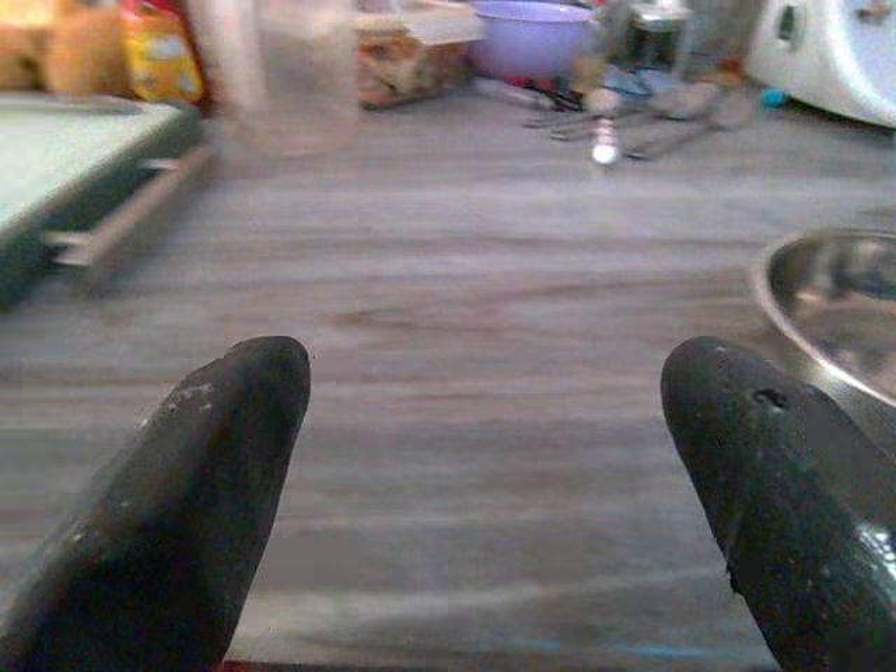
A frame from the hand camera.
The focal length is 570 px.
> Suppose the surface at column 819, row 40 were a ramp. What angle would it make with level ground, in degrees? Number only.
77
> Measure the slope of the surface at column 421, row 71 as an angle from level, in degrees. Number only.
62
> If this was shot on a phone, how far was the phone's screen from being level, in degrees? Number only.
53
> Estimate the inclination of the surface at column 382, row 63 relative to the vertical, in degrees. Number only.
5
